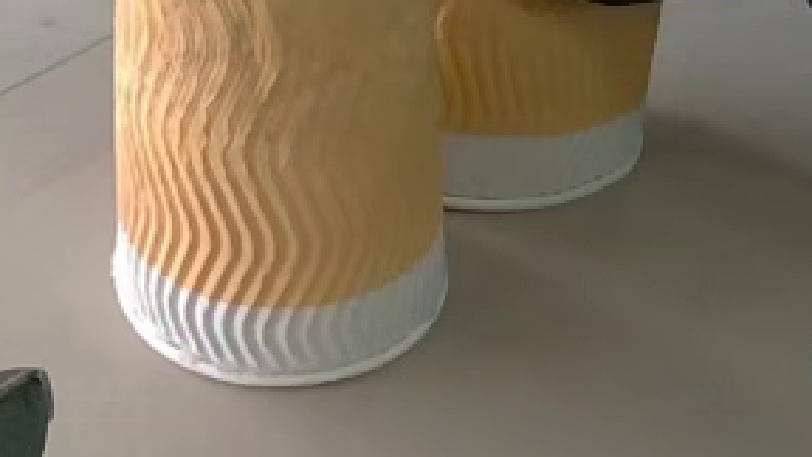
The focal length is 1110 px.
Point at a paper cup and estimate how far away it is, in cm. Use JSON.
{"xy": [274, 15], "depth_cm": 18.1}
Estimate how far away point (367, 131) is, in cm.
20.1
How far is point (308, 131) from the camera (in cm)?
19.5
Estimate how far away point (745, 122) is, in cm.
28.3
